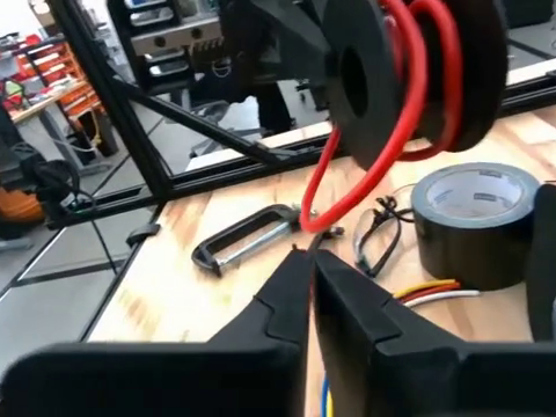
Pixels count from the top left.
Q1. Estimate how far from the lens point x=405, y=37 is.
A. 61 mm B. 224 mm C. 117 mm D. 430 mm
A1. C

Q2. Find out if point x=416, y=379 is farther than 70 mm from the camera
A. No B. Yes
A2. A

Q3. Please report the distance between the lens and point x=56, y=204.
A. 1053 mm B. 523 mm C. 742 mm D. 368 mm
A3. C

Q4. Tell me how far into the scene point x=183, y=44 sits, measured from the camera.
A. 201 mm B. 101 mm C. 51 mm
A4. A

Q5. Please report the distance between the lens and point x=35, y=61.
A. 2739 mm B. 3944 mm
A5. B

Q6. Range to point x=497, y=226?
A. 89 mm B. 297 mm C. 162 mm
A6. B

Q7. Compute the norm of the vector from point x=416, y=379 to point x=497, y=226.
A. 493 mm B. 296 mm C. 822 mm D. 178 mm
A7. B

